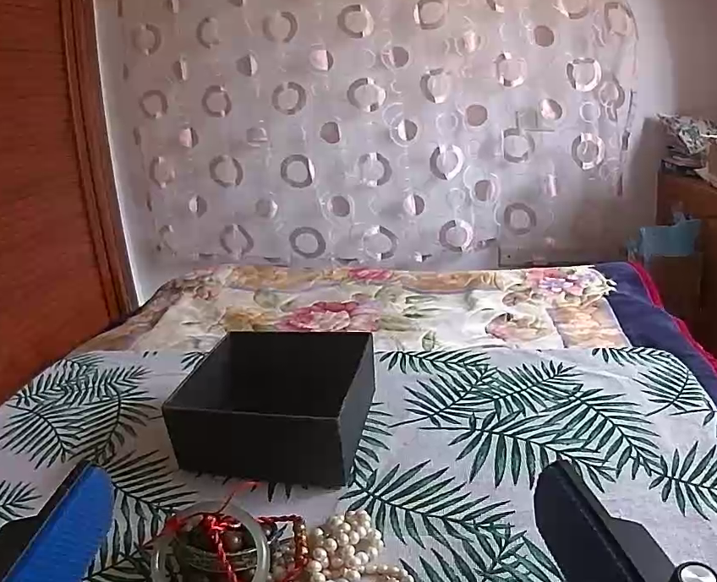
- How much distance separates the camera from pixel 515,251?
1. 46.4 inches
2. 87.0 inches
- 2.
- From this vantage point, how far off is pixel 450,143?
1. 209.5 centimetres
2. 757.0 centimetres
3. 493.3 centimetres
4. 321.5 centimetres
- 1.
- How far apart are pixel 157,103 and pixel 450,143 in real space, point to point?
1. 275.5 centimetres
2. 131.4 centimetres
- 2.
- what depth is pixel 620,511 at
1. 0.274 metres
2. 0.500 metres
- 1.
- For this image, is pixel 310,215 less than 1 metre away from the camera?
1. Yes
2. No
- 2.
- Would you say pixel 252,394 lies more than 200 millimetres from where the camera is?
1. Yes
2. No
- 1.
